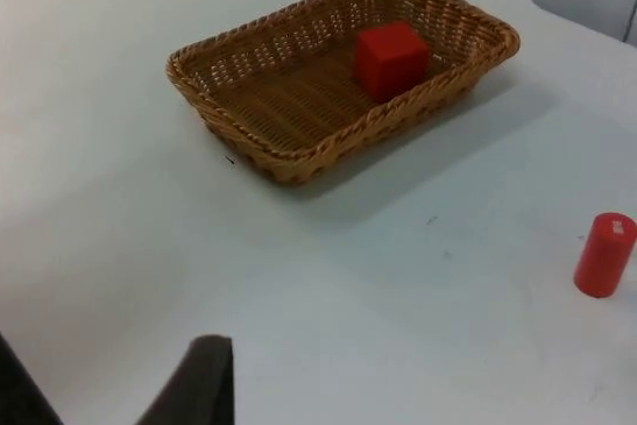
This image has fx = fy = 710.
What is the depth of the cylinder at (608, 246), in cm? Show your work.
True size ≈ 6.4 cm
Edges: (589, 295), (622, 213)
Apparent size = √((622 - 589)² + (295 - 213)²) = 88 px
Distance = focal length × true size / apparent size = 710 × 6.4 / 88 = 51.6 cm
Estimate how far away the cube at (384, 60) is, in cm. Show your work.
True size ≈ 7.2 cm
Edges: (355, 76), (424, 39)
Apparent size = √((424 - 355)² + (76 - 39)²) = 78 px
Distance = focal length × true size / apparent size = 710 × 7.2 / 78 = 65.5 cm
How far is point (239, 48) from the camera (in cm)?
67.8
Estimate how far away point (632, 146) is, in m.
0.633
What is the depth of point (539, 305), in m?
0.510
